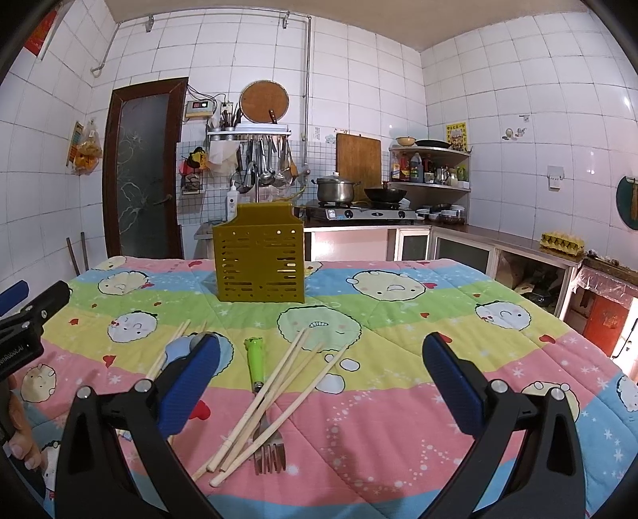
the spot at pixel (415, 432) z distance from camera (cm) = 15
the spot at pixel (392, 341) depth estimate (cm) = 29
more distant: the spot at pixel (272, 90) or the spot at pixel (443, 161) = spot at pixel (443, 161)
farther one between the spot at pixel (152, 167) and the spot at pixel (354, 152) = spot at pixel (354, 152)
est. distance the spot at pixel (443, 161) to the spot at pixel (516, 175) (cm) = 71
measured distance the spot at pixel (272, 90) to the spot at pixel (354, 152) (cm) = 84
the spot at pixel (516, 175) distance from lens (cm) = 136
